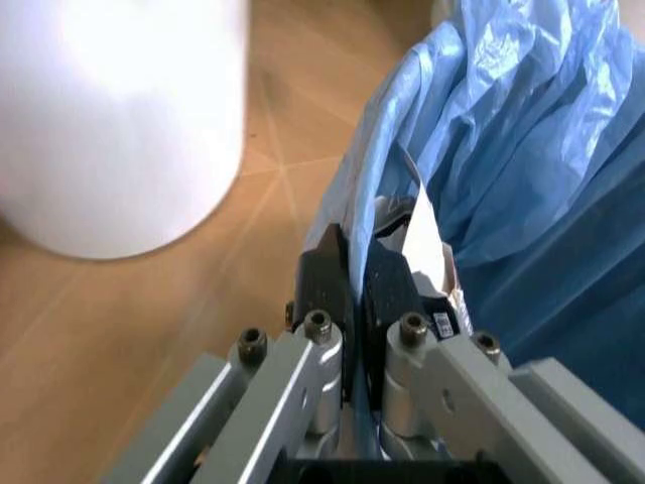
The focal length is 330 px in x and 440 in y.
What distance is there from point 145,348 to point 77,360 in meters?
0.065

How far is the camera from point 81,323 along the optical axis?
0.354m

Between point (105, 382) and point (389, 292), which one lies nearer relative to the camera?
point (389, 292)

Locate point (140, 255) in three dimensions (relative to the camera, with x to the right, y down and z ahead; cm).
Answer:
(-22.2, 1.2, 40.3)

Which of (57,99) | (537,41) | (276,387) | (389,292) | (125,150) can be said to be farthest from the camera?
(125,150)

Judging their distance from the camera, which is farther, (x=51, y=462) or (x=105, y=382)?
(x=105, y=382)

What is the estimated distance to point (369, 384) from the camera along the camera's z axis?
10.1 cm

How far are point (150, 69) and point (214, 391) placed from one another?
245mm

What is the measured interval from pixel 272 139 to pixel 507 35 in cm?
43.1

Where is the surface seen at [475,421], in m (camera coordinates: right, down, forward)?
(0.033, 0.028, 0.068)

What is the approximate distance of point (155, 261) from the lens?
405mm

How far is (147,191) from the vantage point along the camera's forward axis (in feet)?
1.118

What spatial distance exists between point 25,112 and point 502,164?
337mm

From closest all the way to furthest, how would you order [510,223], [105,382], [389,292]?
[389,292]
[510,223]
[105,382]

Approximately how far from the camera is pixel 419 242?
0.455 ft

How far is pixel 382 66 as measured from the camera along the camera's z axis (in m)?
0.698

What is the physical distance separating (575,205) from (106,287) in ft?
1.454

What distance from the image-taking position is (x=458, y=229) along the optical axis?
8.56 inches

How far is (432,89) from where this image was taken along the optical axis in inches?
5.75

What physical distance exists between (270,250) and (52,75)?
0.275m

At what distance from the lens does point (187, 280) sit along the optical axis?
0.408 m

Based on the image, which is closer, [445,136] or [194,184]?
[445,136]

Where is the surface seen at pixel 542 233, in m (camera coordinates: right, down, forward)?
(0.135, -0.004, 0.195)
